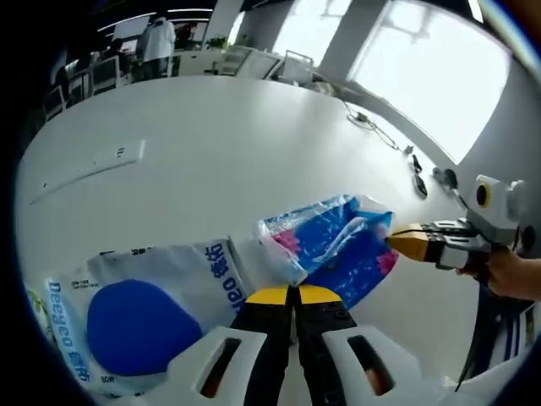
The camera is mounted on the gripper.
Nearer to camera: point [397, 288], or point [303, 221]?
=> Point [397, 288] and point [303, 221] differ in depth, and the closer of them is point [303, 221].
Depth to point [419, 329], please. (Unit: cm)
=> The scene depth at point [419, 329] is 15 cm.
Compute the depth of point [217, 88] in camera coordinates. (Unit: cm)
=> The distance between the lens and point [217, 88] is 44 cm.
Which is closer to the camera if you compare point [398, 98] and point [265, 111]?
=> Comparing point [398, 98] with point [265, 111], the nearer to the camera is point [265, 111].
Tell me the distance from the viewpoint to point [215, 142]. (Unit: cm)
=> In camera coordinates, point [215, 142] has a depth of 25 cm.
